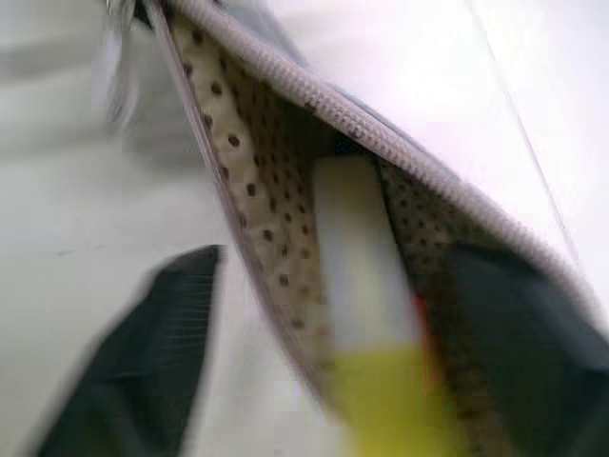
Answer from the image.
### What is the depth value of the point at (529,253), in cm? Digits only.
7.6

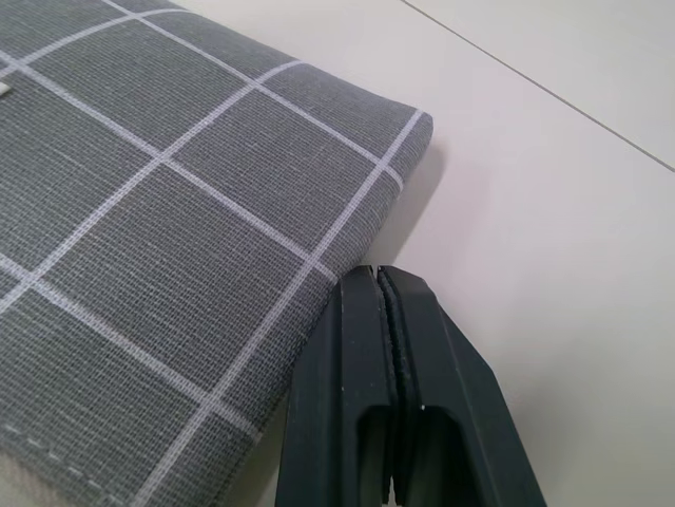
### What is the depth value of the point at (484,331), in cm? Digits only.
10.2

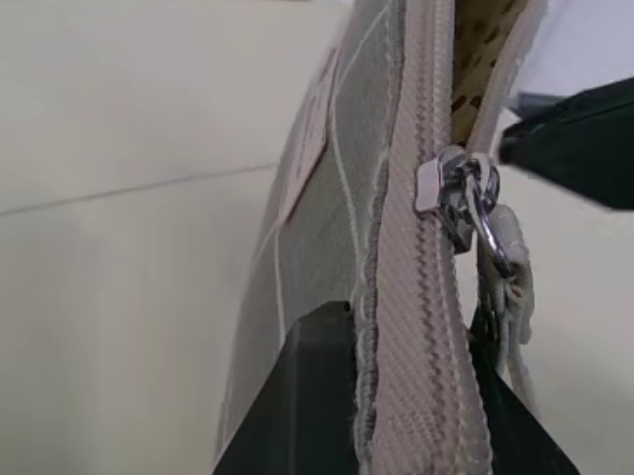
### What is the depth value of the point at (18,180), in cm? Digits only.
28.4

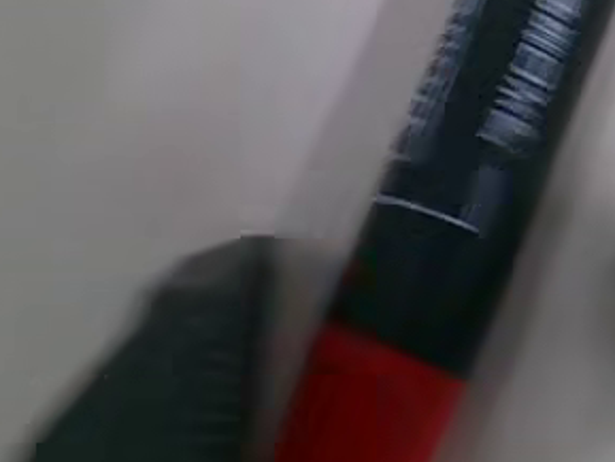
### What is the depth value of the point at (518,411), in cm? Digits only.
9.6

